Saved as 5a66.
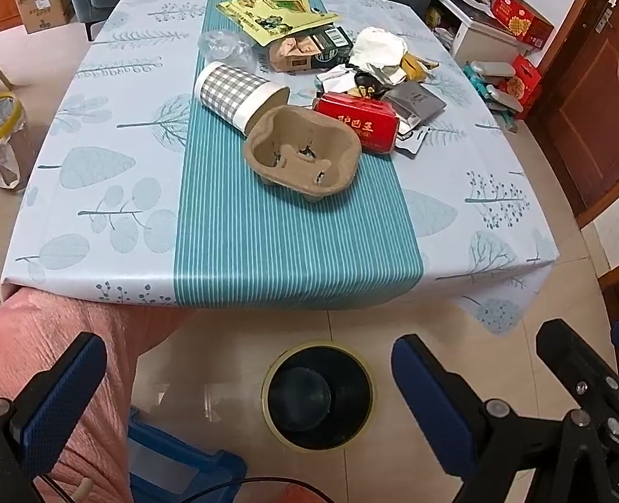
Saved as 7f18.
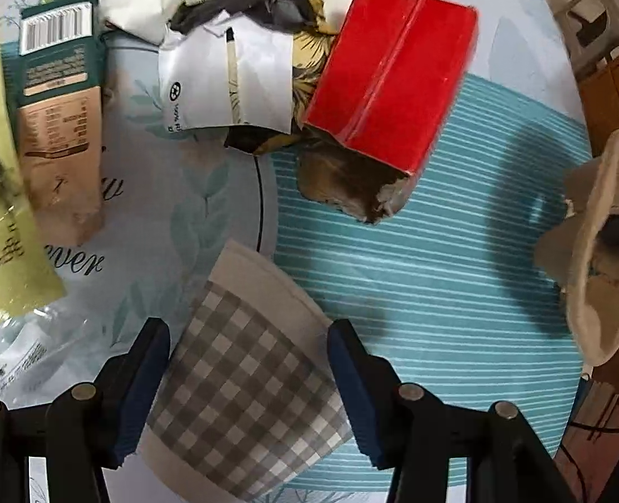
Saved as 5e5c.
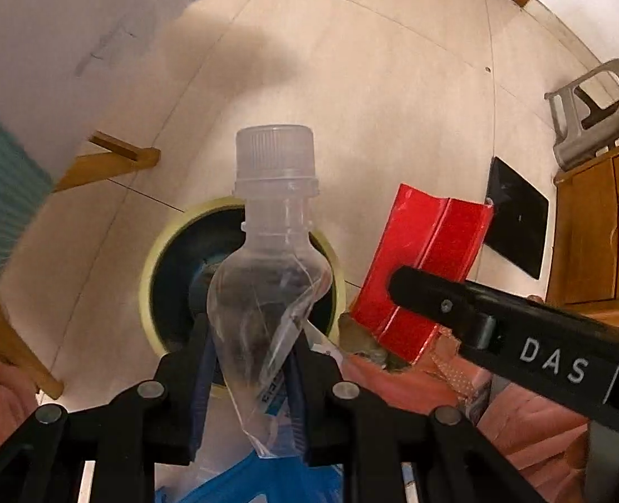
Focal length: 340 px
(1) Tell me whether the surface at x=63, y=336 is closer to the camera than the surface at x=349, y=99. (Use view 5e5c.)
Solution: yep
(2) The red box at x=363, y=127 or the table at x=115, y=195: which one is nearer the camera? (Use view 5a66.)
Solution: table
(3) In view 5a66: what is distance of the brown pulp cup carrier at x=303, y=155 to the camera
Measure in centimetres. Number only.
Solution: 36.6
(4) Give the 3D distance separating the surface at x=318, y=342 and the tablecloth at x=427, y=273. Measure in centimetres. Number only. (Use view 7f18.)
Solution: 6.1
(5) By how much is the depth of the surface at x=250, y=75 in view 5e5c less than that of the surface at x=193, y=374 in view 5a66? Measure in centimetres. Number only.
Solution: 11.5
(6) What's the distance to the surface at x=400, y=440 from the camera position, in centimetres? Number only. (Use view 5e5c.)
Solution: 6.9
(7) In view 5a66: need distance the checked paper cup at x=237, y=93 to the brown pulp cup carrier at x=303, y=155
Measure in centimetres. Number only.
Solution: 9.7
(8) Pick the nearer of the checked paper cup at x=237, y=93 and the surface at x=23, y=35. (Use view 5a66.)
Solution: checked paper cup at x=237, y=93
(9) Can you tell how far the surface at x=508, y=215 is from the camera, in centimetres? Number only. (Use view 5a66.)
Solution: 40.9
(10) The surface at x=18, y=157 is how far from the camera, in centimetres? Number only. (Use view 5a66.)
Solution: 83.6
